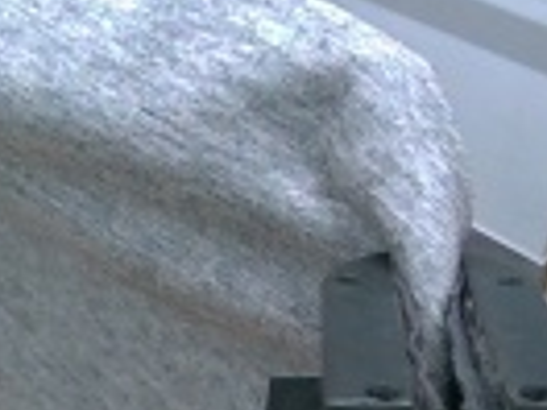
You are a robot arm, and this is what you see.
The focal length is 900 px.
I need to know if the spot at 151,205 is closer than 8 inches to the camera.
yes

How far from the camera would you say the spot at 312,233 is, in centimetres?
11.6 centimetres or so.

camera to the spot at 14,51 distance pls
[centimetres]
Its depth is about 13.3 centimetres.

